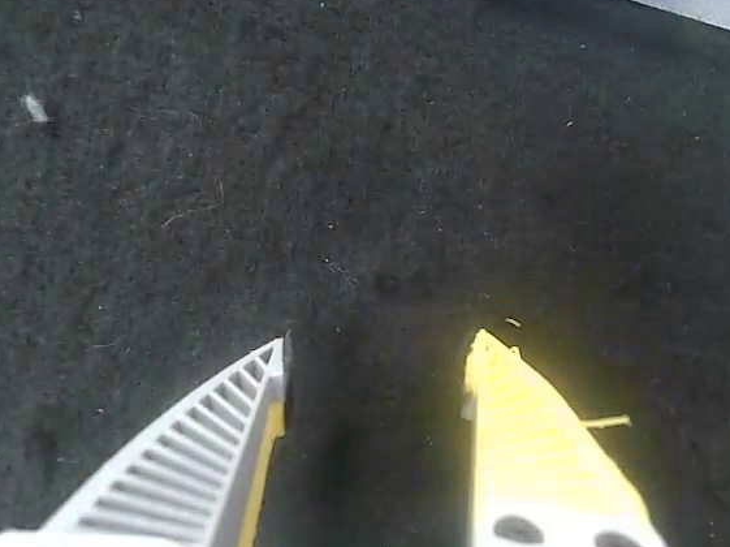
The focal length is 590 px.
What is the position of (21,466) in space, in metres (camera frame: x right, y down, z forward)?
(-0.085, 0.048, 0.147)

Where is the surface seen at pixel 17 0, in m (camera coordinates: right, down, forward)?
(-0.106, -0.083, 0.175)

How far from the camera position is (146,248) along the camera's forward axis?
162 mm

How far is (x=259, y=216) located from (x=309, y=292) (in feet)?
0.085

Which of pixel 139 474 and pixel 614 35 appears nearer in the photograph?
pixel 139 474

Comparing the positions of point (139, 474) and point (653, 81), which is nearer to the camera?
point (139, 474)

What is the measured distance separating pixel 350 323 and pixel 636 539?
9.4 cm

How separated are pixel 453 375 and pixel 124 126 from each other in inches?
4.57

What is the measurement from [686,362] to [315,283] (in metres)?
0.103

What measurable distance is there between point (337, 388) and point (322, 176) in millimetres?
60

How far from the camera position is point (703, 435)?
6.27 inches

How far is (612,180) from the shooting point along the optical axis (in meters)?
0.174

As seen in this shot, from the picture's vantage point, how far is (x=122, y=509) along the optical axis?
0.083 metres

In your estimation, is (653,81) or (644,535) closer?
(644,535)

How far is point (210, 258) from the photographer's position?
6.38 inches

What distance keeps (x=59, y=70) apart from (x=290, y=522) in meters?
0.143

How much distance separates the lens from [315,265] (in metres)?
0.163

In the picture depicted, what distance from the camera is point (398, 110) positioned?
0.576 ft

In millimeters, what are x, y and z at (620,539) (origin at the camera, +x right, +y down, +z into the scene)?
(33, 34, 78)

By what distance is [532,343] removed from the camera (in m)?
0.159

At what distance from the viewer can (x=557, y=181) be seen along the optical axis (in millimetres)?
173
